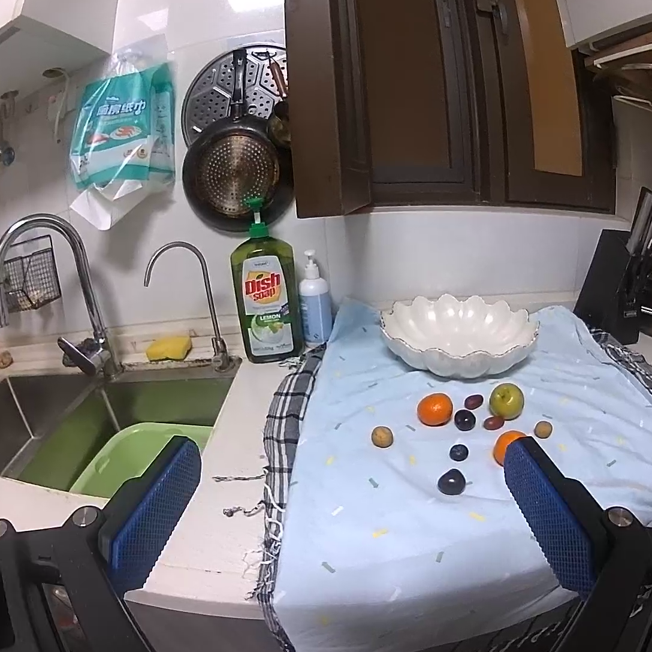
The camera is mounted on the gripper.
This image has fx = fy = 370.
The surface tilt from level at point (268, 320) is 89°.
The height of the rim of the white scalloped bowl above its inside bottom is 0.06 m.
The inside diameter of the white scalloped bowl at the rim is 0.27 m.
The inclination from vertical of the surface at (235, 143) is 1°.
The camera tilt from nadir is 69°.
